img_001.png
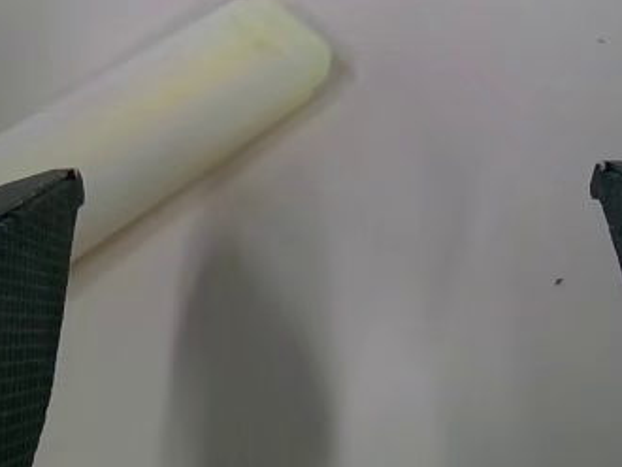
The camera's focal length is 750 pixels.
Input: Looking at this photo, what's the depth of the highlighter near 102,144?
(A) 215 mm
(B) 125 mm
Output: B
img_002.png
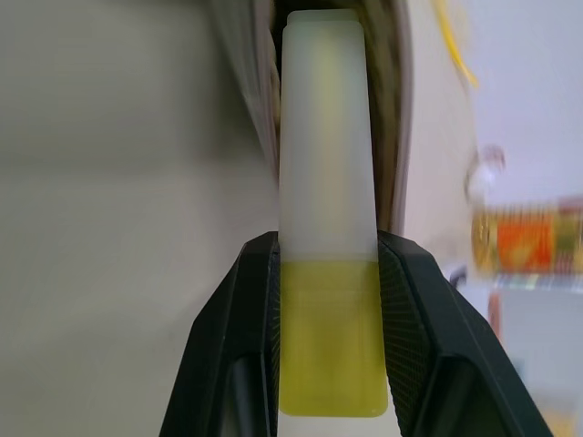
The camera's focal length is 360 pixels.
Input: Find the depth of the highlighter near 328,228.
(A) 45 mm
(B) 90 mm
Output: B
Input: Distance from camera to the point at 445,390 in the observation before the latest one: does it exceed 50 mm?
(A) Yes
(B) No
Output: A
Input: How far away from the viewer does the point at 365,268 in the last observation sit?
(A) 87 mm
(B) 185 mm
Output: A
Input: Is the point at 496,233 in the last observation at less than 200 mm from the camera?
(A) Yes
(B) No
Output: B
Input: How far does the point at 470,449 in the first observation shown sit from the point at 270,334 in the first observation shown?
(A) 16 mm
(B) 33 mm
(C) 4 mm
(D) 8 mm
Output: B
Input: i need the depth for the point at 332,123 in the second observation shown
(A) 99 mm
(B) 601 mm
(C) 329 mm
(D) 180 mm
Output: A
